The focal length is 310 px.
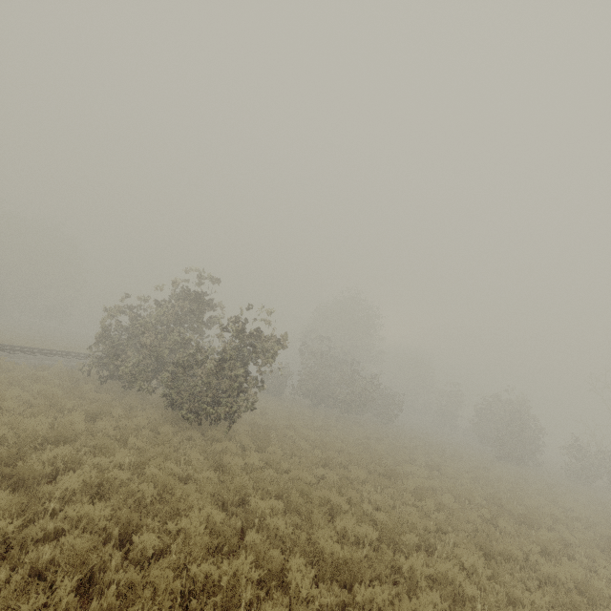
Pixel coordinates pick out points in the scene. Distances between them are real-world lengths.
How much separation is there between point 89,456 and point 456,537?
32.4 ft

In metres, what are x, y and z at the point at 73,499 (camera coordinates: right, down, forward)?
(-4.36, 3.65, 5.73)

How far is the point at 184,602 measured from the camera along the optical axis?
14.2ft

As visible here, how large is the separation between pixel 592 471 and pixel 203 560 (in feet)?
110

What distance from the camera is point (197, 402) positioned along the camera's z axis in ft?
39.5

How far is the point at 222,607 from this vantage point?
4.30 meters

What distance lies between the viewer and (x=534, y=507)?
12.4 m

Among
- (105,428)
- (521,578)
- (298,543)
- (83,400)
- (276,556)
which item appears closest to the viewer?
(276,556)

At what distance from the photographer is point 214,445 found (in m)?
10.6

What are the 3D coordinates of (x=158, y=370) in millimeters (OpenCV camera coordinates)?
(-7521, 3335, 15578)

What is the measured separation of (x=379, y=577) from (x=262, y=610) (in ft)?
9.64

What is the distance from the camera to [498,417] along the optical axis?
2839 cm

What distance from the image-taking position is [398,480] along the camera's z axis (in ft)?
40.7

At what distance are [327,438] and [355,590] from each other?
42.2 ft

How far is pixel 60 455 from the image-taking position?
6.78 meters

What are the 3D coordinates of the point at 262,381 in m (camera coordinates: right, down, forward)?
(-1.87, 3.27, 13.16)

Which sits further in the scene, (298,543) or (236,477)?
(236,477)

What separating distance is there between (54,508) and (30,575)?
1.57 m

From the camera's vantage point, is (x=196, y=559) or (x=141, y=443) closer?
(x=196, y=559)

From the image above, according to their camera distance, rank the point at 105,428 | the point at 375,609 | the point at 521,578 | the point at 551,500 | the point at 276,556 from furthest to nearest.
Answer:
the point at 551,500 → the point at 105,428 → the point at 521,578 → the point at 276,556 → the point at 375,609

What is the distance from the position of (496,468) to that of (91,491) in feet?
79.1
